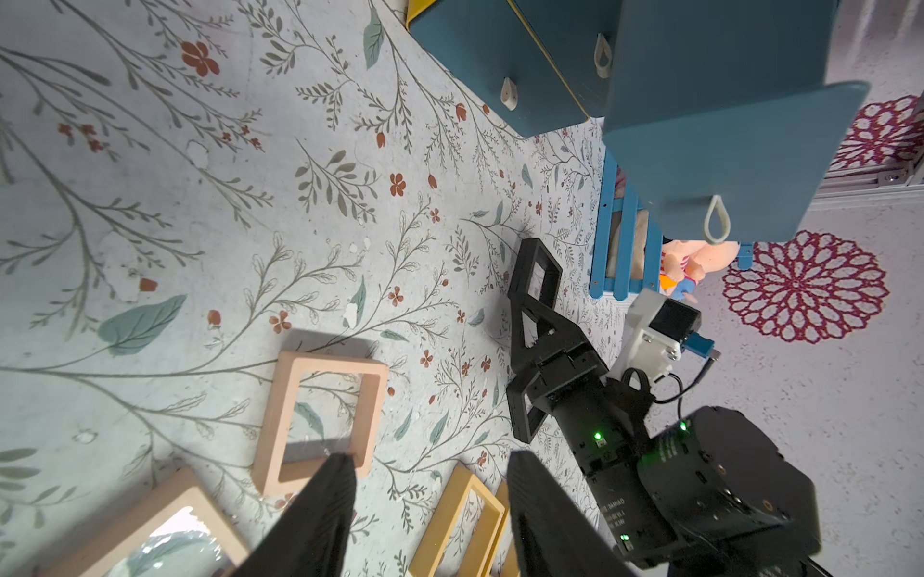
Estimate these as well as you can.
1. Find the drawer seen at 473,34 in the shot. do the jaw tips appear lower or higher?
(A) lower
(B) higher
A
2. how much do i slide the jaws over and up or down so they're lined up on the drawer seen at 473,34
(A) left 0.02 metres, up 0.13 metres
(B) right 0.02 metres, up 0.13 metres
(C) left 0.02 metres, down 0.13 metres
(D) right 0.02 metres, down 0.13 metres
B
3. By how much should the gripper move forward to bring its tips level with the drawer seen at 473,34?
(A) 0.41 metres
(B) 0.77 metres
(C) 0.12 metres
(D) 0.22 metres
D
